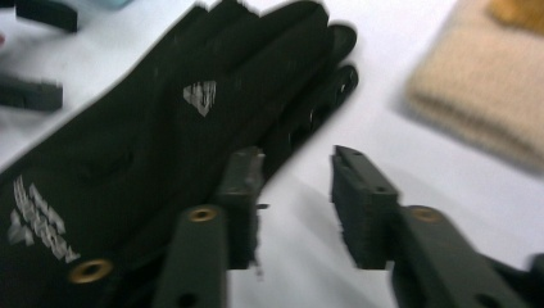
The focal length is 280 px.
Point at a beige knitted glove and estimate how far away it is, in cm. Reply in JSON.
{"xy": [475, 86], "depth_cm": 12.2}
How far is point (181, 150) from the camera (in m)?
0.119
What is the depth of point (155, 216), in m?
0.103
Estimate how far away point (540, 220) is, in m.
0.110
